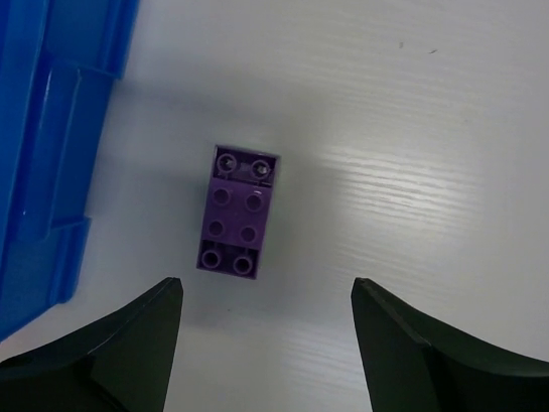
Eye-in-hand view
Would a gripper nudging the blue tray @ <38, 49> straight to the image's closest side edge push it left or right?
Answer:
left
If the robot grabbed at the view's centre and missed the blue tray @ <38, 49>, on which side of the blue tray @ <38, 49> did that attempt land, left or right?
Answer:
right
